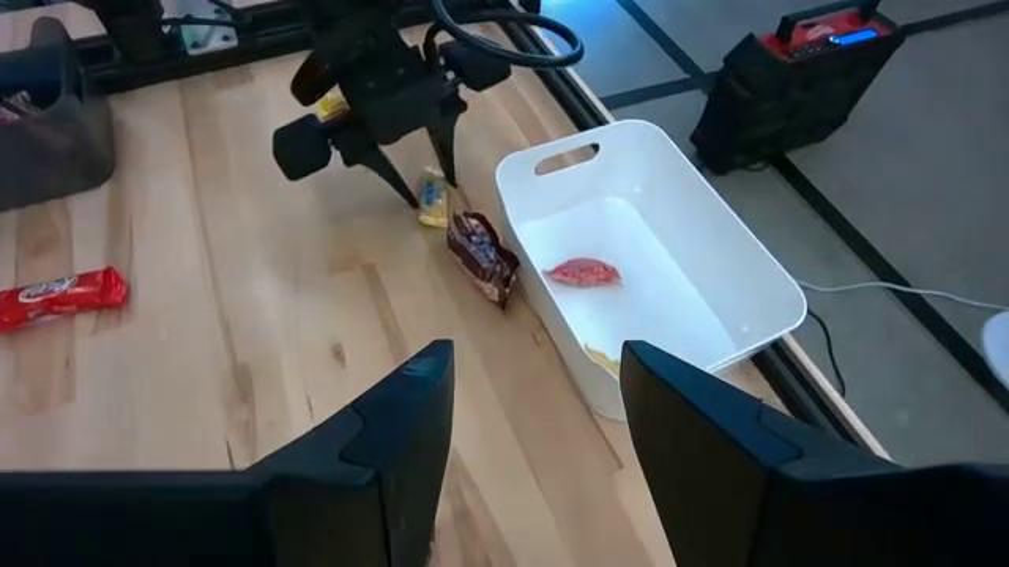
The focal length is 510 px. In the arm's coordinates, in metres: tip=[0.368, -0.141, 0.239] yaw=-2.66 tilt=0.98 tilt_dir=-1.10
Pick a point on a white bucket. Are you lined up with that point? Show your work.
White bucket: at (662, 251)
Where the gripper would land, going straight down: (514, 549)
Gap right in the image ≈ 0.124 m
Gap up in the image ≈ 0.220 m
Image right, in the arm's axes = (cos(yaw), sin(yaw)) = (cos(-2.66), sin(-2.66)) = (-0.886, -0.463)
Image up, in the arm's axes = (-sin(yaw), cos(yaw)) = (0.463, -0.886)
Move = gap right · image right + gap up · image up = 0.124 · (-0.886, -0.463) + 0.220 · (0.463, -0.886) = (-0.008, -0.252) m
Target = tip + move = (0.368, -0.141) + (-0.008, -0.252) = (0.360, -0.393) m
Length of the move = √((-0.008)² + (-0.252)²) = 0.252 m
Lined up (within 0.02 m)? 0.252 ≥ 0.02, so no
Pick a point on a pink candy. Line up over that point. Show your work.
Pink candy: at (584, 271)
Where the gripper would land, going straight down: (514, 549)
Gap right in the image ≈ 0.054 m
Gap up in the image ≈ 0.187 m
Image right, in the arm's axes = (cos(yaw), sin(yaw)) = (cos(-2.66), sin(-2.66)) = (-0.886, -0.463)
Image up, in the arm's axes = (-sin(yaw), cos(yaw)) = (0.463, -0.886)
Move = gap right · image right + gap up · image up = 0.054 · (-0.886, -0.463) + 0.187 · (0.463, -0.886) = (0.039, -0.191) m
Target = tip + move = (0.368, -0.141) + (0.039, -0.191) = (0.407, -0.332) m
Length of the move = √(0.039² + (-0.191)²) = 0.195 m
Lined up before moving (within 0.02 m)? 0.195 ≥ 0.02, so no
